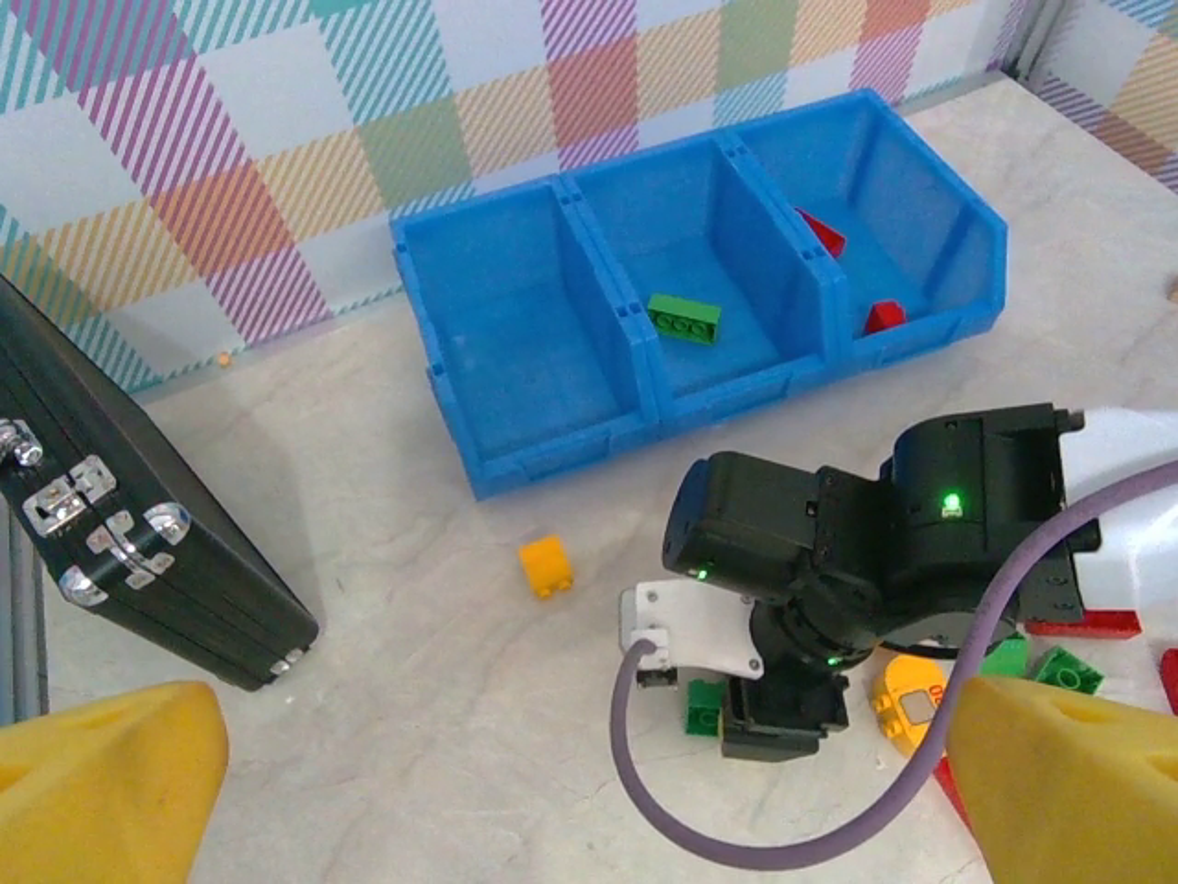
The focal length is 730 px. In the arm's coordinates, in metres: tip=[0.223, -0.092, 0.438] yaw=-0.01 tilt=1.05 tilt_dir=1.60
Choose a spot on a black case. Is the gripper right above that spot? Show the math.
Black case: at (129, 535)
Spot straight below the gripper: below the picture
Error right in the picture ≈ -0.233 m
Error up in the picture ≈ 0.138 m
Picture right, in the arm's axes = (cos(yaw), sin(yaw)) = (cos(-0.01), sin(-0.01)) = (1.000, -0.010)
Picture up, in the arm's axes = (-sin(yaw), cos(yaw)) = (0.010, 1.000)
Move = error right × picture right + error up × picture up = -0.233 × (1.000, -0.010) + 0.138 × (0.010, 1.000) = (-0.232, 0.140) m
New position = tip + move = (0.223, -0.092) + (-0.232, 0.140) = (-0.009, 0.048) m
Length of the move = √((-0.232)² + 0.140²) = 0.271 m
Lined up (within 0.02 m)? 0.271 ≥ 0.02, so no
